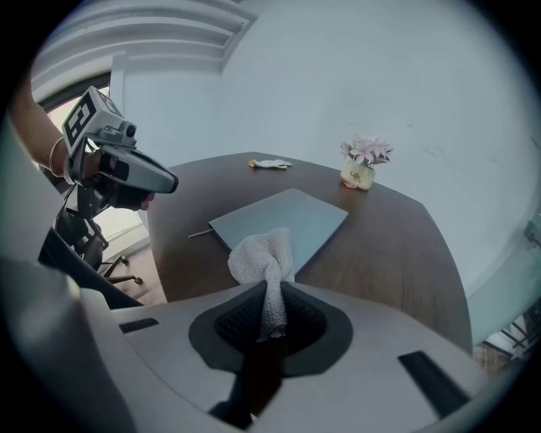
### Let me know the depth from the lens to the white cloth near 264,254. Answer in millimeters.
129 mm

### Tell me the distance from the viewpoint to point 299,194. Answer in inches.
11.9 in

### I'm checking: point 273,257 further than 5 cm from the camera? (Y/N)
Y

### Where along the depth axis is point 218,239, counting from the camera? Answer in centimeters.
18.8 cm

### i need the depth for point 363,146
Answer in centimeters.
32.1 cm

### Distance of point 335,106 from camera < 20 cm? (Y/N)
N

